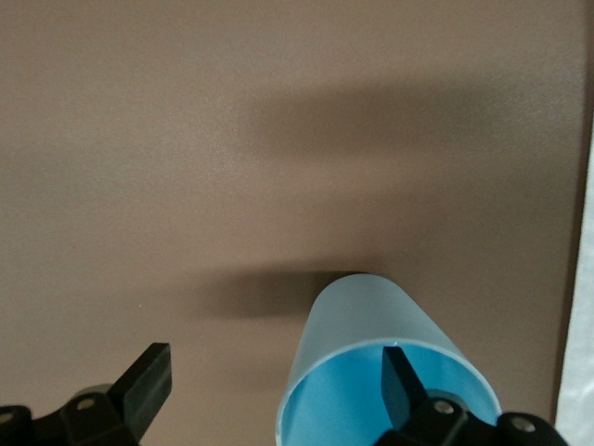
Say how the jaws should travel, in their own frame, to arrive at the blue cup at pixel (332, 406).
right by 2.6 centimeters; down by 2.4 centimeters; forward by 0.6 centimeters
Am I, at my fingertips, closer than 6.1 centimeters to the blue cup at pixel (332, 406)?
yes
